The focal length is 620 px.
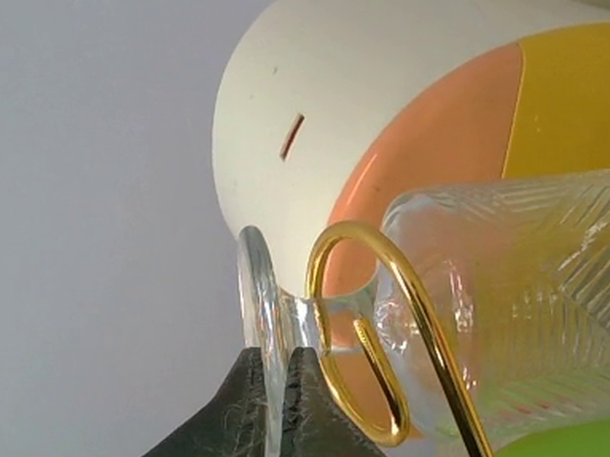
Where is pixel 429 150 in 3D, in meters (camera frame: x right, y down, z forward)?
(0.047, -0.029, 0.235)

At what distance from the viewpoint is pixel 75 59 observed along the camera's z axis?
44.6 cm

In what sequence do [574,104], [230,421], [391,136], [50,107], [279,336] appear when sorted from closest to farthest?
[230,421] → [279,336] → [391,136] → [574,104] → [50,107]

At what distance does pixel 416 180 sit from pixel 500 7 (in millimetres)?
91

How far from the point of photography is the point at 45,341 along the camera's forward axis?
51.2 cm

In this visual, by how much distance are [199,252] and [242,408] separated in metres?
0.44

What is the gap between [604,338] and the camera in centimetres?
14.6

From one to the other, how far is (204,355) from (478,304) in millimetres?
463

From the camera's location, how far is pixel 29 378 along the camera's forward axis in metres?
0.52

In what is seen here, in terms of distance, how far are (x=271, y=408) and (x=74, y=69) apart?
40.6 cm

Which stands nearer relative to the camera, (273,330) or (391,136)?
(273,330)

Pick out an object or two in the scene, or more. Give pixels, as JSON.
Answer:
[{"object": "clear glass", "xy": [563, 300]}]

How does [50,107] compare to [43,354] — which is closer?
[50,107]

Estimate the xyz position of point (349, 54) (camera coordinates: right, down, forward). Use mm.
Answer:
(20, -76, 277)

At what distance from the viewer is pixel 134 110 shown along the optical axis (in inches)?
18.66

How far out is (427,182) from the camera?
0.24 metres

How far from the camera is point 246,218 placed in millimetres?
340

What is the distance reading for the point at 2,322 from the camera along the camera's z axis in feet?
1.62
